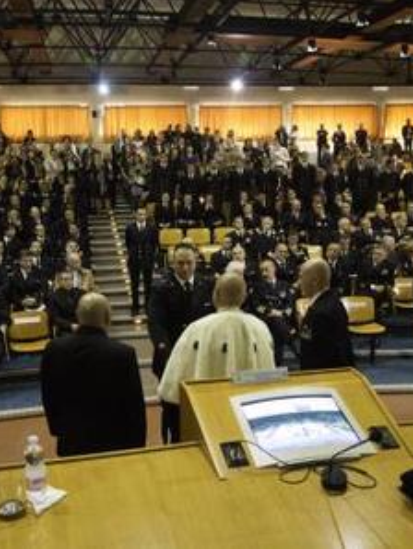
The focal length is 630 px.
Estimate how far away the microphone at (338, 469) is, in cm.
230.5
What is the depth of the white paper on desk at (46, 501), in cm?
226.3
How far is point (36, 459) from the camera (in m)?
2.305
